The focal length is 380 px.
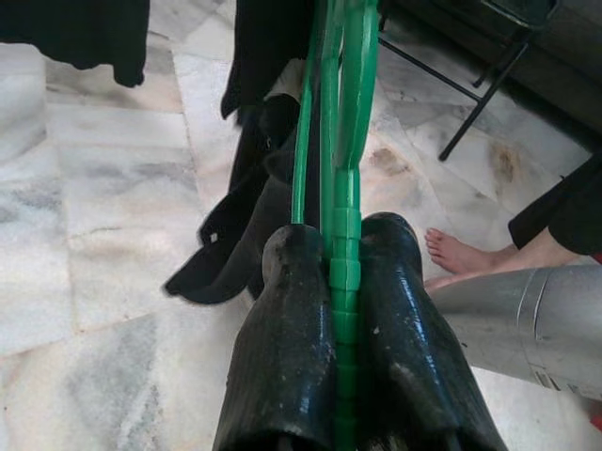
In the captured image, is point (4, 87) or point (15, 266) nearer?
point (15, 266)

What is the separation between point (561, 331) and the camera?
267 mm

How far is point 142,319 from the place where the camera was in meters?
0.706

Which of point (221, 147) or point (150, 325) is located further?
point (221, 147)

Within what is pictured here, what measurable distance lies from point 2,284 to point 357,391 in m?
0.831

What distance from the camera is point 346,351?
0.066 meters

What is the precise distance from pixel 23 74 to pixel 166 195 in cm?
46.9

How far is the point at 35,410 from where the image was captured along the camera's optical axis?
1.979ft

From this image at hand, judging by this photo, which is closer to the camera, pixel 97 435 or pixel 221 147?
pixel 97 435

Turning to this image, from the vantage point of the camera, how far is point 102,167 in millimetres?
833

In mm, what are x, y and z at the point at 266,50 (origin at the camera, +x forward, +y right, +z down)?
(165, -16, -78)

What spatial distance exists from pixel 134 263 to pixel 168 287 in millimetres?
475

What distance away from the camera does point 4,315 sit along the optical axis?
655mm

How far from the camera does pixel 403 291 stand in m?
0.066

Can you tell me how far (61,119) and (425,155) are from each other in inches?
37.45

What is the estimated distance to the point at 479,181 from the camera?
112.3 centimetres

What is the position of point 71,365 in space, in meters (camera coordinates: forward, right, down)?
(0.644, -0.399, 0.240)
